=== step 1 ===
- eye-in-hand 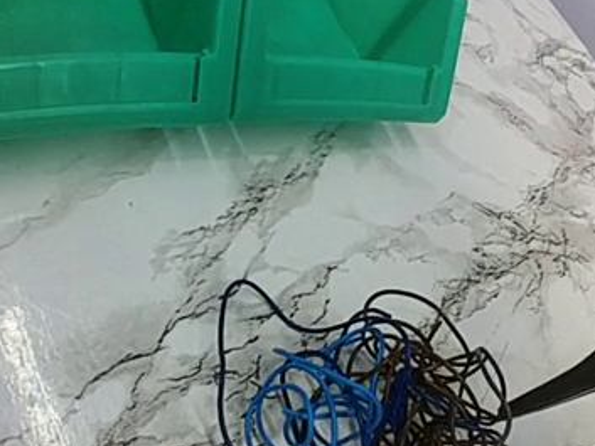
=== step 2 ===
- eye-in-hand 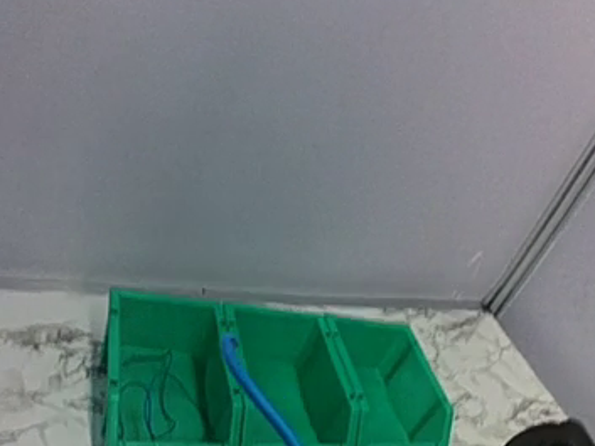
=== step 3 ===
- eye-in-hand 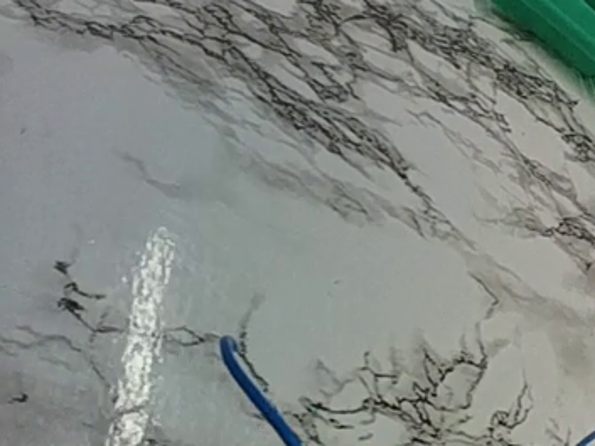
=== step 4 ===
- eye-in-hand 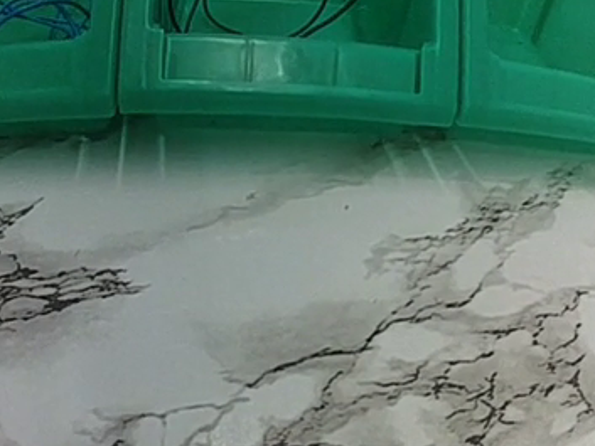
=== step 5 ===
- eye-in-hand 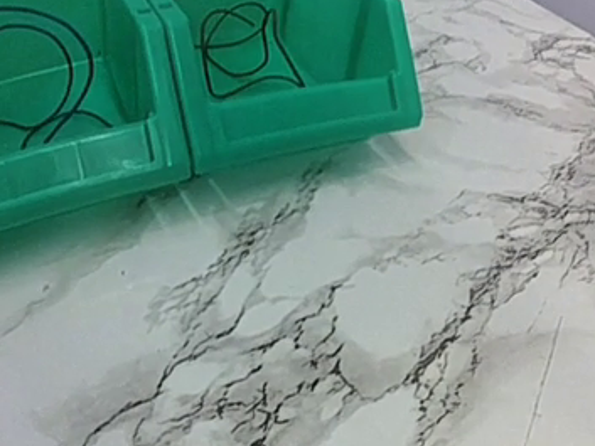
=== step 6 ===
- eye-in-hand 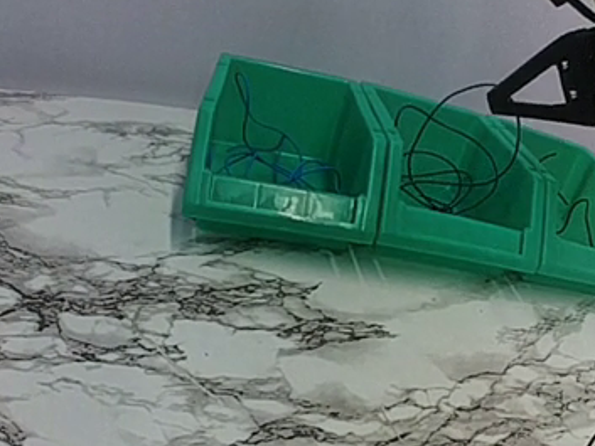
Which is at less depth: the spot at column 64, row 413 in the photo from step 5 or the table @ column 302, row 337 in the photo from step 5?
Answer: the spot at column 64, row 413 in the photo from step 5
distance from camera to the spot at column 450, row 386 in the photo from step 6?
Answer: approximately 0.291 meters
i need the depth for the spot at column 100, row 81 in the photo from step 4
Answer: approximately 0.182 meters
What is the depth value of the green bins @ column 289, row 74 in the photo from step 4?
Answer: approximately 0.191 meters
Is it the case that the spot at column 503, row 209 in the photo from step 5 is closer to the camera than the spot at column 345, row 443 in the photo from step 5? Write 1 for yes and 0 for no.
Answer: 0
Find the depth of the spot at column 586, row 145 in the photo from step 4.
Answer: approximately 0.242 meters
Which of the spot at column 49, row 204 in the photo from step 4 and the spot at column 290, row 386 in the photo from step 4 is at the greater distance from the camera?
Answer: the spot at column 49, row 204 in the photo from step 4
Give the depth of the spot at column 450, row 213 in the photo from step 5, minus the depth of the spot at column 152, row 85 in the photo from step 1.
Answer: 0.070 meters
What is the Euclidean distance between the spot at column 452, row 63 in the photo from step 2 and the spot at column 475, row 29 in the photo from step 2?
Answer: approximately 0.052 meters
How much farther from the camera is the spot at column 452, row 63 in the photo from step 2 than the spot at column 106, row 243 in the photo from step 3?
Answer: 0.515 meters
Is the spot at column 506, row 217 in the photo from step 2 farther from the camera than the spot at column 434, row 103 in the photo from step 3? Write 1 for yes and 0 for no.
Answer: 1
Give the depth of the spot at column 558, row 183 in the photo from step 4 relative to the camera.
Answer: approximately 0.230 meters
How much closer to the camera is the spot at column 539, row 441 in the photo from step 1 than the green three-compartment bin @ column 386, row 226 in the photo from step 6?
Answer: 0.104 meters
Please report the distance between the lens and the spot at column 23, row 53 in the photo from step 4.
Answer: approximately 0.179 meters
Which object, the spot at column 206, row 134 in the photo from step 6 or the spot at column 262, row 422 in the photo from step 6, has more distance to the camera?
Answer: the spot at column 206, row 134 in the photo from step 6
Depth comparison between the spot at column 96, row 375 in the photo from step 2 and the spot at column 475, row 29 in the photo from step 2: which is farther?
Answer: the spot at column 475, row 29 in the photo from step 2
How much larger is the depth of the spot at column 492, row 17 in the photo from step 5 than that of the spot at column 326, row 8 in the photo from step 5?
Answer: approximately 0.156 meters
